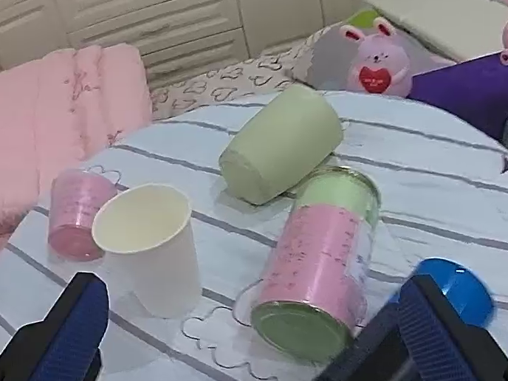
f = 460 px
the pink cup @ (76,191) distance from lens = 402 mm
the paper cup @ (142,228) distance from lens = 339 mm
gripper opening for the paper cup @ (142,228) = 59 mm
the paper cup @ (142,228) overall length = 98 mm
